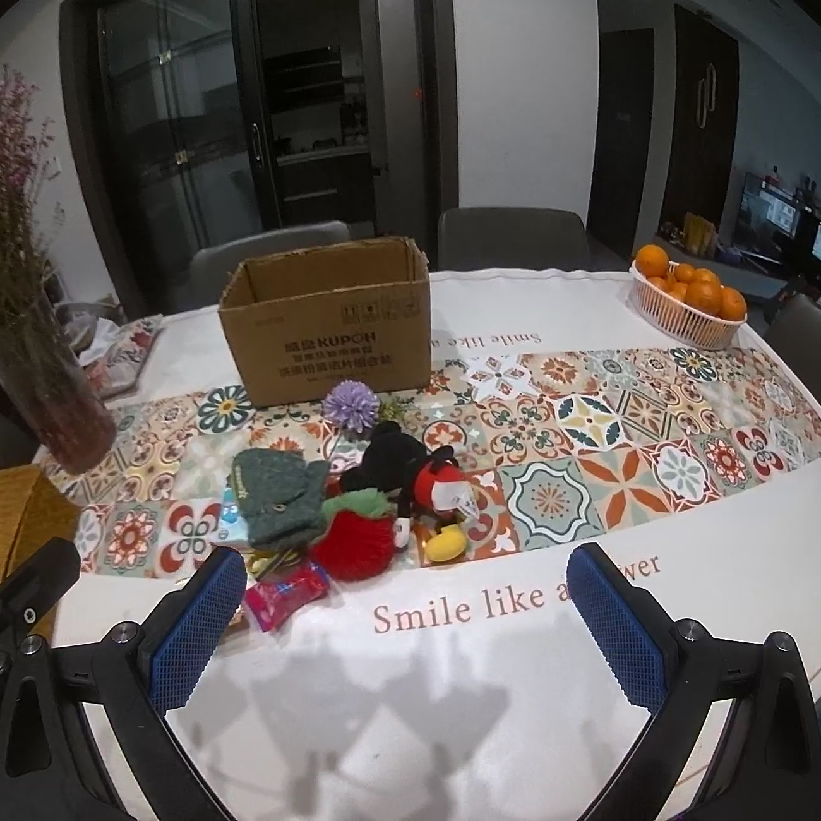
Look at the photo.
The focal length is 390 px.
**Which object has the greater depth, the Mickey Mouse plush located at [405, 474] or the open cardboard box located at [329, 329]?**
the open cardboard box

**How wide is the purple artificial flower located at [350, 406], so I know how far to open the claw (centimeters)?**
5.8 cm

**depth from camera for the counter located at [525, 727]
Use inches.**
8.9 in

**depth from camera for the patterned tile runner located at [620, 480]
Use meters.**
0.376 m

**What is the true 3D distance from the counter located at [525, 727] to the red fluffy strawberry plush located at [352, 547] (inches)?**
8.1 in

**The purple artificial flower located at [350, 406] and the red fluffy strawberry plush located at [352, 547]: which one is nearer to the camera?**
the red fluffy strawberry plush

